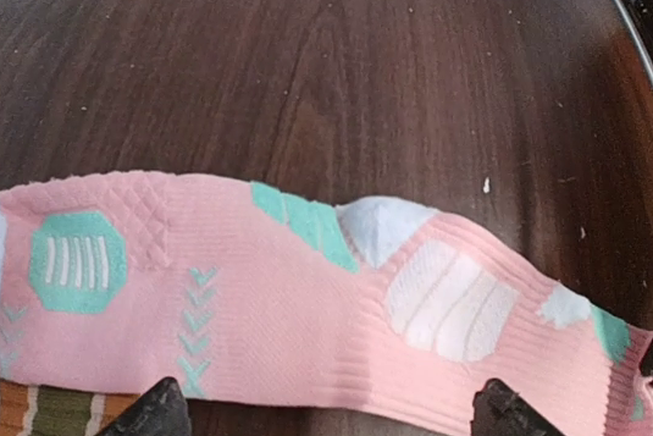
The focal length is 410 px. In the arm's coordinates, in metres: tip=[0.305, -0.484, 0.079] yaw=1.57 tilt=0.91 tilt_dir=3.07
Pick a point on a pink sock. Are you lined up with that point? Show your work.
Pink sock: pixel (114, 282)
Spot straight below the gripper: (319, 399)
Gap right in the image: about -0.083 m
Gap up in the image: about 0.039 m
Image right, in the arm's axes = (cos(yaw), sin(yaw)) = (cos(1.57), sin(1.57)) = (0.001, 1.000)
Image up, in the arm's axes = (-sin(yaw), cos(yaw)) = (-1.000, 0.001)
Move = gap right * image right + gap up * image up = -0.083 * (0.001, 1.000) + 0.039 * (-1.000, 0.001) = (-0.039, -0.083) m
Target = tip + move = (0.305, -0.484) + (-0.039, -0.083) = (0.266, -0.567) m
Length of the move = sqrt((-0.039)^2 + (-0.083)^2) = 0.092 m
Lined up (within 0.02 m)? 0.092 >= 0.02, so no
